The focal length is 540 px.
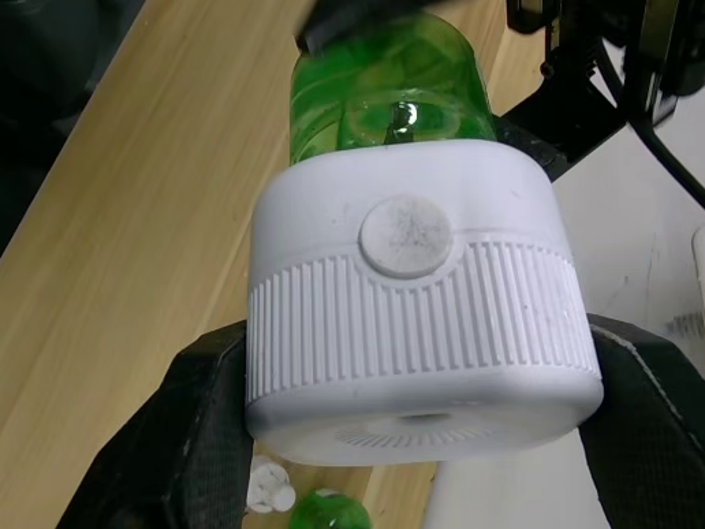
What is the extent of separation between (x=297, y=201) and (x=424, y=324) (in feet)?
0.093

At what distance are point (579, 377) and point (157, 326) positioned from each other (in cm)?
23.7

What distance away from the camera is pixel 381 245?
0.075m

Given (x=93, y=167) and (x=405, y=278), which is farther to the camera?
(x=93, y=167)

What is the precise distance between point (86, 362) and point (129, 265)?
4.9cm

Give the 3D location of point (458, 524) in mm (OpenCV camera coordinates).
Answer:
(67, 165, 333)

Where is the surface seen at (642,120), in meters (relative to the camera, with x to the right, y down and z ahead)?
(0.080, -0.039, 0.144)

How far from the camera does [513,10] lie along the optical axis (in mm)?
166

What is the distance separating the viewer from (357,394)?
7.0 centimetres

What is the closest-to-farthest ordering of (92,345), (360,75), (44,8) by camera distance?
1. (360,75)
2. (92,345)
3. (44,8)

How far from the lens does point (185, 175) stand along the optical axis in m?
0.283

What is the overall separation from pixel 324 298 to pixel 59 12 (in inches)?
17.54

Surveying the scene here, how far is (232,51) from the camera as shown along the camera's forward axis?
30.3 centimetres

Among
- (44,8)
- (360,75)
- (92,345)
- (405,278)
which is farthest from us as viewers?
(44,8)

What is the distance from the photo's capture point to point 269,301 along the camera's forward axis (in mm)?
81

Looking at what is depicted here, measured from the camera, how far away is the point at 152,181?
27.4 cm

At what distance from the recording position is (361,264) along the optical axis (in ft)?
0.250

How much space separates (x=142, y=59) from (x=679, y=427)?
288 mm

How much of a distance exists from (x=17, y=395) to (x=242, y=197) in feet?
0.469

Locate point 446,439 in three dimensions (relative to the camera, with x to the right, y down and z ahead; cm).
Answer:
(1.5, 2.8, 8.5)

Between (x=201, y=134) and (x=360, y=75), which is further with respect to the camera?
(x=201, y=134)

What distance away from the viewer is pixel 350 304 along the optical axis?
0.243ft
